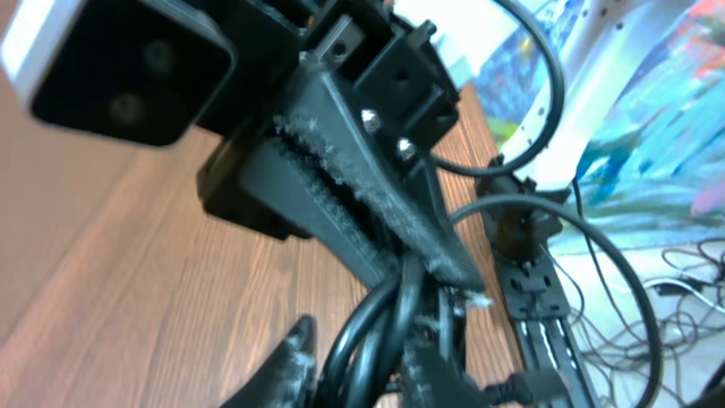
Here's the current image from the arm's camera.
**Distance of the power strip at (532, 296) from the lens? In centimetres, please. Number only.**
44.4

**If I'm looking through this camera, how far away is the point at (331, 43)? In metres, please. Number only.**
0.127

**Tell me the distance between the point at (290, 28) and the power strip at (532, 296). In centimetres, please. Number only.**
42.9

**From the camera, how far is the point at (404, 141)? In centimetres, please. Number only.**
13.4

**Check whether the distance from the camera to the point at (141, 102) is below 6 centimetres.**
nope

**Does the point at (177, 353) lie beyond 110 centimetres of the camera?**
nope

